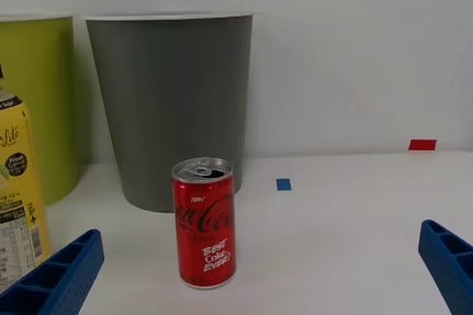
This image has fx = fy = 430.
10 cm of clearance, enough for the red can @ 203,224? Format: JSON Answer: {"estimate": true}
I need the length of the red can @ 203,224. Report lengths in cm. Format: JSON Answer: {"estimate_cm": 11}
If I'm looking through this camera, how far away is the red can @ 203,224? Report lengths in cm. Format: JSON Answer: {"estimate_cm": 36}
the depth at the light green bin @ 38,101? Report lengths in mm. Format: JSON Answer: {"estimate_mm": 490}
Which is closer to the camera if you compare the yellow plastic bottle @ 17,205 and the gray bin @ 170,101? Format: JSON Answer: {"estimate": "yellow plastic bottle"}
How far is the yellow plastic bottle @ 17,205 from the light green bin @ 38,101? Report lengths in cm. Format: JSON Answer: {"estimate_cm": 17}
